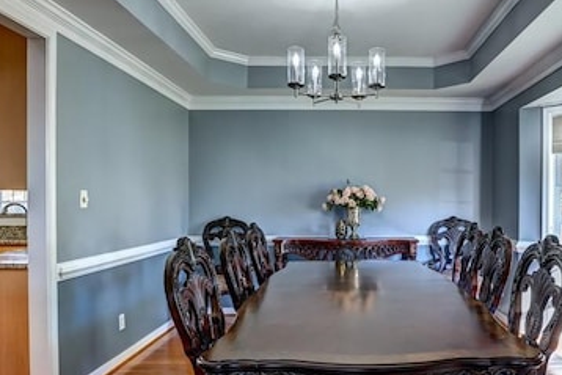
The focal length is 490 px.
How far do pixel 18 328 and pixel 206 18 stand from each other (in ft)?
7.99

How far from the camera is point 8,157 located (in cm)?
333

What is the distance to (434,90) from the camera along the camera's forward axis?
4680 millimetres

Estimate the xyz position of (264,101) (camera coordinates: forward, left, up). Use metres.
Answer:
(5.28, 0.14, 0.89)

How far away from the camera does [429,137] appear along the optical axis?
509 cm

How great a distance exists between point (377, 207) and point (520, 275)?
2.81 metres

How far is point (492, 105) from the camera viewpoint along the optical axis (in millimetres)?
4894

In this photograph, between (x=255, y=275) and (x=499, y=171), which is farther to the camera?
(x=499, y=171)

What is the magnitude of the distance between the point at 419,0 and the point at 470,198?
244 cm

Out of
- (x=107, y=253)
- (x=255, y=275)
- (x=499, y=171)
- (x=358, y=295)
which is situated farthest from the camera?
(x=499, y=171)

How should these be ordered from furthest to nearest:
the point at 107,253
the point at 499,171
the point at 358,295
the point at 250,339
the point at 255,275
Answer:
1. the point at 499,171
2. the point at 107,253
3. the point at 255,275
4. the point at 358,295
5. the point at 250,339

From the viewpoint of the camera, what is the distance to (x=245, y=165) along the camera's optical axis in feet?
17.6

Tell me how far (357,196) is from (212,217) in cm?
163

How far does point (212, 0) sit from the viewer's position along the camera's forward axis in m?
3.54

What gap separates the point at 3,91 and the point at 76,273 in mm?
1209

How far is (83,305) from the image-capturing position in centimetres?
340

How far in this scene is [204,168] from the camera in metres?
5.40

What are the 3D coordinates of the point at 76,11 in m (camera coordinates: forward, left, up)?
(3.12, 1.15, 1.00)

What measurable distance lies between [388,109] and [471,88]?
0.91 meters

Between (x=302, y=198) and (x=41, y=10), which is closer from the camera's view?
(x=41, y=10)

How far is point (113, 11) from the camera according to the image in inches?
120

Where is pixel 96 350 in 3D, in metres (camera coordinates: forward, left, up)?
(3.52, 1.21, -1.11)

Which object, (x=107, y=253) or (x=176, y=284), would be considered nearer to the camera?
(x=176, y=284)
